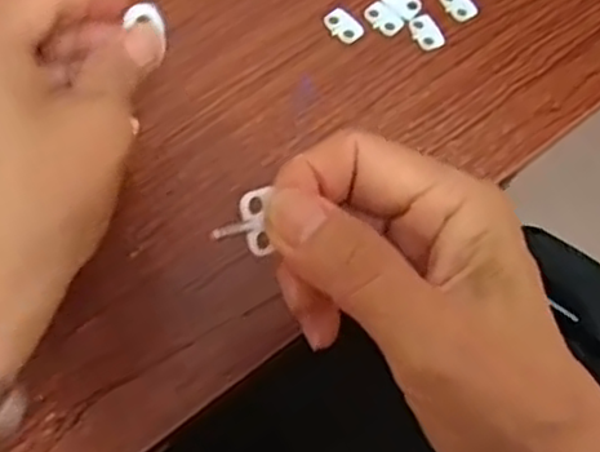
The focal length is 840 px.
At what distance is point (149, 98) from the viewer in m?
0.376

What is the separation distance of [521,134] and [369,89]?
0.072 metres

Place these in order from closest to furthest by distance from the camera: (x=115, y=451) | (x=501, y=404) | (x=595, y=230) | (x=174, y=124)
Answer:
1. (x=501, y=404)
2. (x=115, y=451)
3. (x=174, y=124)
4. (x=595, y=230)

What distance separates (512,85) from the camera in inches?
15.38

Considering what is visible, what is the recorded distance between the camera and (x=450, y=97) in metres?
0.383

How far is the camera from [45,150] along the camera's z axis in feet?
0.822

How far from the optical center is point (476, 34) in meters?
0.397

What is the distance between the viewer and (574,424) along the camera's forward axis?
24.2 cm

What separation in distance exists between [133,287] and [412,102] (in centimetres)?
14.9

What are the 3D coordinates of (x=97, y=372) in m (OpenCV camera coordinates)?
(-0.078, 0.056, 0.325)

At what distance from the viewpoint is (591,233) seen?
3.148 feet

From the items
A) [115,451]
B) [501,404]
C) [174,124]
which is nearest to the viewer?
[501,404]

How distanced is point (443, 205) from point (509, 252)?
0.91 inches

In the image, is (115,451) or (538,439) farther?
(115,451)

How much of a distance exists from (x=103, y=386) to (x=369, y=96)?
170 millimetres

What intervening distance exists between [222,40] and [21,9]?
0.133m

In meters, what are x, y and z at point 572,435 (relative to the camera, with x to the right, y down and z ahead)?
(0.077, 0.059, 0.241)

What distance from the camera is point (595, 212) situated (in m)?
0.957

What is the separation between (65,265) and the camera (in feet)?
0.820

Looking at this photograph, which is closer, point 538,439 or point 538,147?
point 538,439

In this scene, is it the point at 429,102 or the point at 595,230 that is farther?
the point at 595,230

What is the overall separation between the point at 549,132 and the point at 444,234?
0.523ft

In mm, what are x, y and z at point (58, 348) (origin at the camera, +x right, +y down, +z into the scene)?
(-93, 47, 327)
